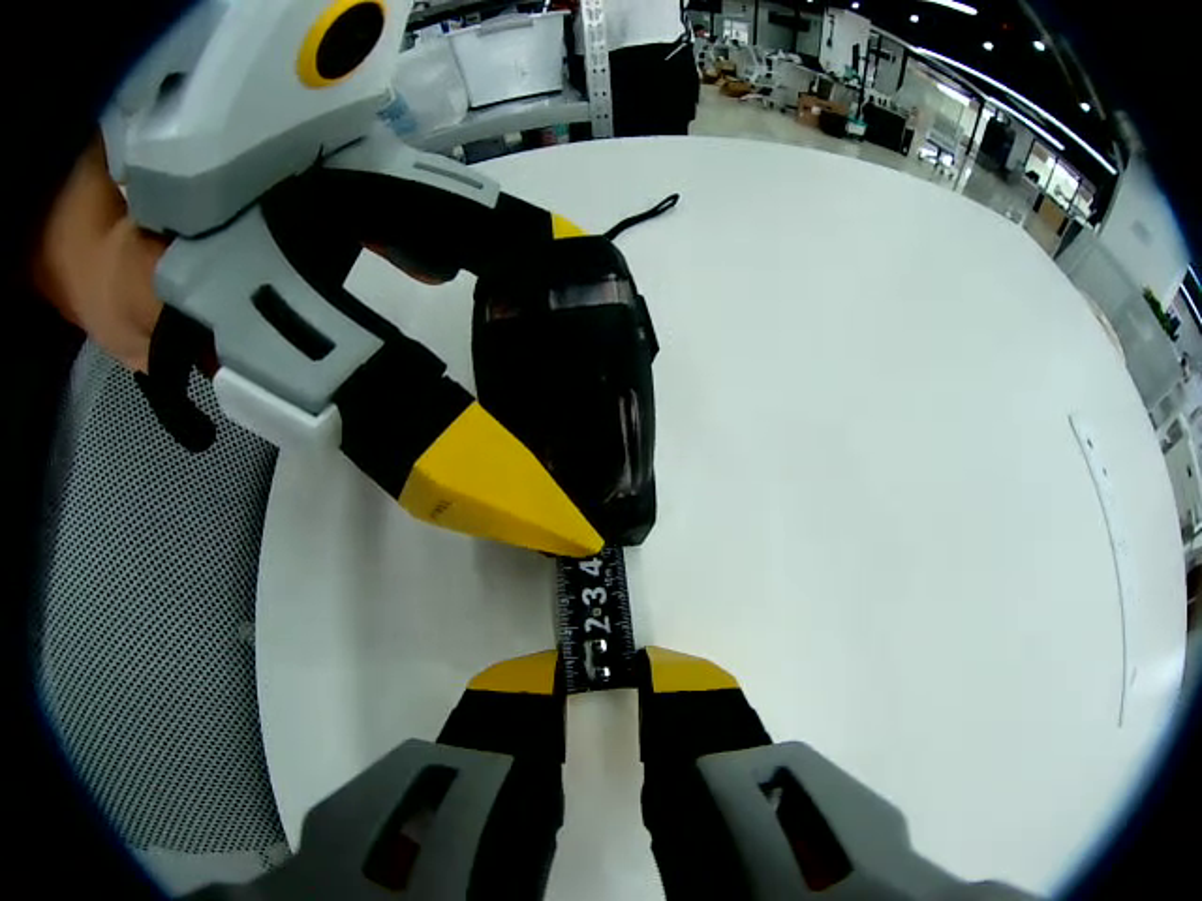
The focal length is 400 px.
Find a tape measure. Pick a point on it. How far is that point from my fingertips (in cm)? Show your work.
Where the fingertips would meet: pixel (618, 646), depth ≈ 12.5 cm
Tape measure: pixel (594, 629), depth ≈ 11.4 cm
Forward = object depth − fingertip depth = 11.4 − 12.5 = -1.1 cm
Right of the fingertips ≈ -0.8 cm
Down from the fingertips ≈ -1.2 cm
Straight-line distance = √(forward² + right² + down²) = √((-1.1)² + (-0.8)² + (-1.2)²) = 1.8 cm
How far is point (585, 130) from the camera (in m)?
0.658
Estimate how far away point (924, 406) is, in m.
0.162
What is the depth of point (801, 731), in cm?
10.5
